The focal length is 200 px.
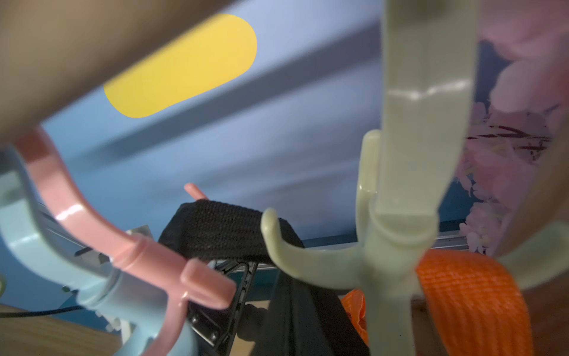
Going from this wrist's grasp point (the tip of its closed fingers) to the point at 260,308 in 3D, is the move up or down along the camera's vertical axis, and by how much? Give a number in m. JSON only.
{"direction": "down", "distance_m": 0.085}

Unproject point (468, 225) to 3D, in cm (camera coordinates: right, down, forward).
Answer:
(25.9, 7.4, 27.9)

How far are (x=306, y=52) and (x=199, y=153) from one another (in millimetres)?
251

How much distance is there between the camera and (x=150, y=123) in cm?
34.2

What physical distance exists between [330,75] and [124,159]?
16.70 inches

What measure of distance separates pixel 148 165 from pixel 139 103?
13.5 centimetres

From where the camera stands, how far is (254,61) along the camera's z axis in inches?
10.48

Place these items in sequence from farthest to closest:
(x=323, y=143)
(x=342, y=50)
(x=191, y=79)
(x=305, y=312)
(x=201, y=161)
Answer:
(x=201, y=161)
(x=323, y=143)
(x=191, y=79)
(x=342, y=50)
(x=305, y=312)

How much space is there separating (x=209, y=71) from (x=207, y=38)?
0.04m

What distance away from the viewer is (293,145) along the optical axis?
348 millimetres

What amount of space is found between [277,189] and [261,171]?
0.06 meters

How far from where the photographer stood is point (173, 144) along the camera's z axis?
0.37 meters

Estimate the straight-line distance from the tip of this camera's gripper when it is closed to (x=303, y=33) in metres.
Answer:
0.25

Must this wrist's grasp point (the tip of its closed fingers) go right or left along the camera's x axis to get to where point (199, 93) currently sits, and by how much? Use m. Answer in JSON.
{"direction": "left", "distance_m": 0.132}

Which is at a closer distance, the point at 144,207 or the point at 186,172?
the point at 186,172

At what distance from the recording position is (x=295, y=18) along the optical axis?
0.766 ft

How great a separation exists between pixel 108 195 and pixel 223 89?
431mm

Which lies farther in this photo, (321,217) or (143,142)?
(321,217)

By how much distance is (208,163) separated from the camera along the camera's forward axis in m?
0.39

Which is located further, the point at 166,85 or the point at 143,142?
the point at 143,142

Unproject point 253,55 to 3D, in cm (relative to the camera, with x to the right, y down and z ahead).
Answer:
(-4.1, -14.0, 26.2)

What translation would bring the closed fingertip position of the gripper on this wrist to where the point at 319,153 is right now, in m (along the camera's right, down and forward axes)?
(0.059, -0.078, 0.260)

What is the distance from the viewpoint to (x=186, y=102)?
31.2cm

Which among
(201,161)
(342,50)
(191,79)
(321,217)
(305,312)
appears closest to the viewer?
(305,312)

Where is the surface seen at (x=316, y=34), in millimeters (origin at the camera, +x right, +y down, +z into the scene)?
(40, -152, 241)

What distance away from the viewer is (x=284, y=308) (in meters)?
0.07

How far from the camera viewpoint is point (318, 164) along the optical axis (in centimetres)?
37.1
